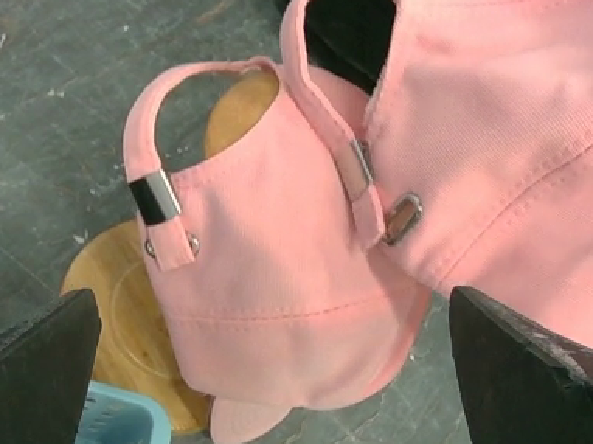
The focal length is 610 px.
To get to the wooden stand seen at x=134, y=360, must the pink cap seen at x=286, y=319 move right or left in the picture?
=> left
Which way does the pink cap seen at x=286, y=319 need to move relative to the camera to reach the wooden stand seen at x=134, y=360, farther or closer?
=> farther
